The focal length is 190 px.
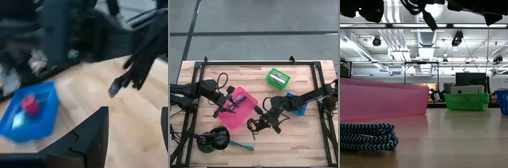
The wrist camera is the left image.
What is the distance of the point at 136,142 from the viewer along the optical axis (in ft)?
1.162

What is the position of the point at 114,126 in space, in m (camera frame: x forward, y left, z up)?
(0.404, -0.067, -0.092)

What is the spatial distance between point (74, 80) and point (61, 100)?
87mm

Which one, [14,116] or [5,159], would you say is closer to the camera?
[5,159]

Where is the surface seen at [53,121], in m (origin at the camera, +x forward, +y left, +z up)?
(0.476, 0.072, -0.090)

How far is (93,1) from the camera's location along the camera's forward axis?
0.836 feet

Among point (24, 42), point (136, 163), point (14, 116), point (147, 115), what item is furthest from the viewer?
point (14, 116)

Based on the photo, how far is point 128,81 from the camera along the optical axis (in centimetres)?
20.5

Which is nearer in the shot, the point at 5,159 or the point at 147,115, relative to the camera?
the point at 5,159

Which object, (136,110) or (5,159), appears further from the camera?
(136,110)

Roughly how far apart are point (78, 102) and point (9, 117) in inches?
6.59

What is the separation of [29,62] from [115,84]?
46.6 cm

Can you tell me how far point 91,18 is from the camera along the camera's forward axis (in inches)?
8.07

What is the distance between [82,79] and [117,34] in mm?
381

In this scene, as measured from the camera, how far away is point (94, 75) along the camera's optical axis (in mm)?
586

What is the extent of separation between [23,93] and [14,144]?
0.140m

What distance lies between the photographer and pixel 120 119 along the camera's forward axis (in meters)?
0.413

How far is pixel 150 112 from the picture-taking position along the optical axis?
0.398 meters

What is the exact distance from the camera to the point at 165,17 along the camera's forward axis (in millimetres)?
174

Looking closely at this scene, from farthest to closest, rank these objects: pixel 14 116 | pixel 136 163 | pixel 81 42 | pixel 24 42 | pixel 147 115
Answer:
pixel 14 116
pixel 147 115
pixel 136 163
pixel 24 42
pixel 81 42

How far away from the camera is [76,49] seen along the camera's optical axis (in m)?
0.207

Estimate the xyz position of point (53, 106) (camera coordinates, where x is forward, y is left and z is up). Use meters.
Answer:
(0.490, 0.074, -0.056)

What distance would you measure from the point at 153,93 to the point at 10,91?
0.426 metres
